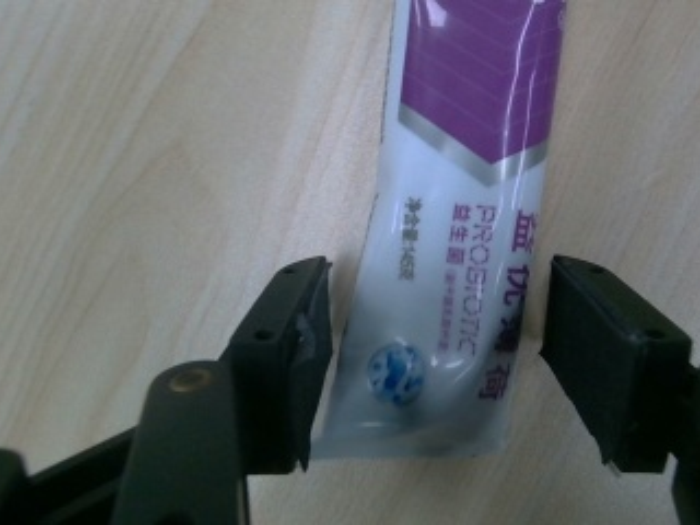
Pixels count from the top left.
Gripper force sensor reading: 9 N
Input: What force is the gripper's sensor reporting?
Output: The gripper's force sensor is reporting 9 N.
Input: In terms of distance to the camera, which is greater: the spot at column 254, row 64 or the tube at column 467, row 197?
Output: the spot at column 254, row 64
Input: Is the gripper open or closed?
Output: It is open.
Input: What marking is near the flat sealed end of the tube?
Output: There is a round blue speckled design near the sealed end.
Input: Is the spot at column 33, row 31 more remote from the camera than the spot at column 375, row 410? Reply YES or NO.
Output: YES
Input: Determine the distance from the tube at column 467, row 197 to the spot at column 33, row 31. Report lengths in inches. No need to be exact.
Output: 5 in
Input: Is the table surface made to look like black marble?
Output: No, it looks like pale wood.
